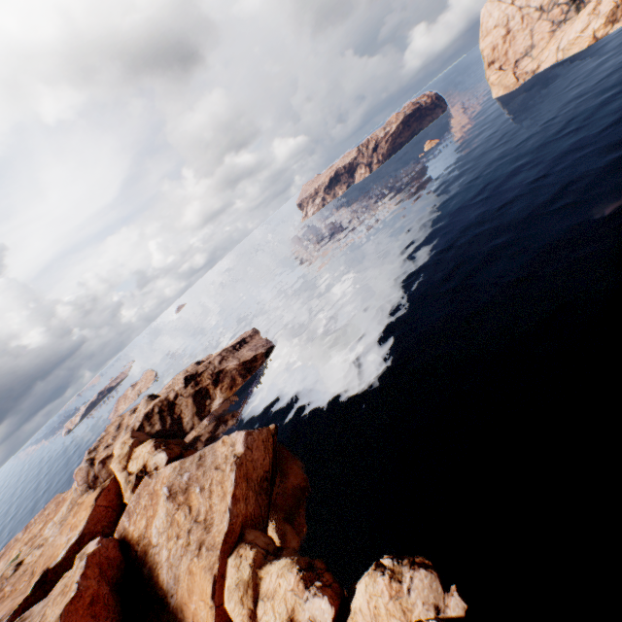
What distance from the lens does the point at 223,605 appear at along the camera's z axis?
29312 millimetres

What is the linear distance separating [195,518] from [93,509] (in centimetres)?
2942

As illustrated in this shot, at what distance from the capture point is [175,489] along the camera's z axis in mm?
42094

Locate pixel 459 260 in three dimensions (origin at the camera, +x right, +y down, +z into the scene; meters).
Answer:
(25.14, -8.49, 52.75)

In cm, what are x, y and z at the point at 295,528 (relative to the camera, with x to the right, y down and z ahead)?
(-169, 2434, 3484)

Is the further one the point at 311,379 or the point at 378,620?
the point at 311,379

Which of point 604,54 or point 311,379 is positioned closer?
point 311,379

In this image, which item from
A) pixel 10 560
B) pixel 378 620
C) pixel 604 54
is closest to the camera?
pixel 378 620

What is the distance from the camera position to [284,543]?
34344mm

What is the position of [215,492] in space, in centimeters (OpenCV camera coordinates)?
(-1199, 2269, 3894)

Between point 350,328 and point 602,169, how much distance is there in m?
45.3

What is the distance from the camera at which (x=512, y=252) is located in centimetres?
4553

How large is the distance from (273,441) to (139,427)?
44701 mm

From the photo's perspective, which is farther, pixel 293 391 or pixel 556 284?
pixel 293 391

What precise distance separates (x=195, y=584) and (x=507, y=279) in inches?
2007

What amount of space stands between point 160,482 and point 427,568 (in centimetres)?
3933

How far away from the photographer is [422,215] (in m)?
78.4

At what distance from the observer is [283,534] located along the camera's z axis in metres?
35.3

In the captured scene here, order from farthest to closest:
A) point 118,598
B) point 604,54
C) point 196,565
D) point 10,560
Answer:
point 604,54
point 10,560
point 118,598
point 196,565

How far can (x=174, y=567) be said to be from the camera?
118 feet

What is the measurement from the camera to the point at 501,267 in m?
44.5

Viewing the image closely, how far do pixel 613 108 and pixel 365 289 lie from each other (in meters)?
55.0

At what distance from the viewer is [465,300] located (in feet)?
146
